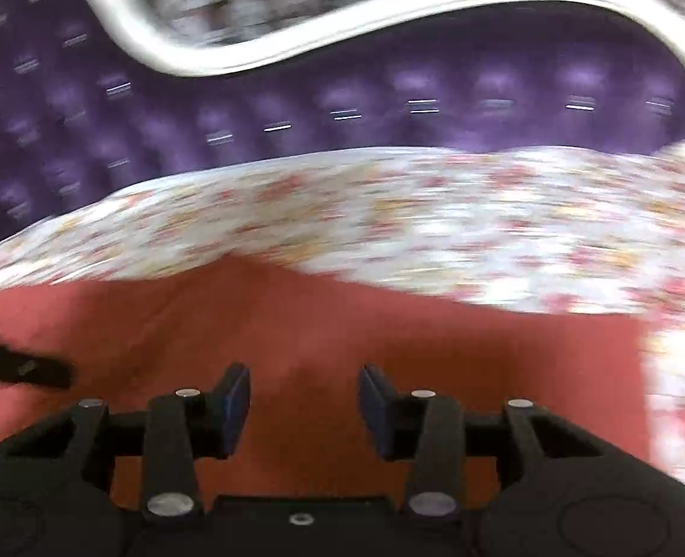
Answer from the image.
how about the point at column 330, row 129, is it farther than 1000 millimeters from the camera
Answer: No
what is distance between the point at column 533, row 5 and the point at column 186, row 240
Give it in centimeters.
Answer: 45
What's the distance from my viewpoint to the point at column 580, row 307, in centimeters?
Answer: 24
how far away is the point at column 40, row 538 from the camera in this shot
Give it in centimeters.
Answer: 4
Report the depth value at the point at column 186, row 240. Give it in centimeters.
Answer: 43
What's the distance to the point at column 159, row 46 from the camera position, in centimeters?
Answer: 57
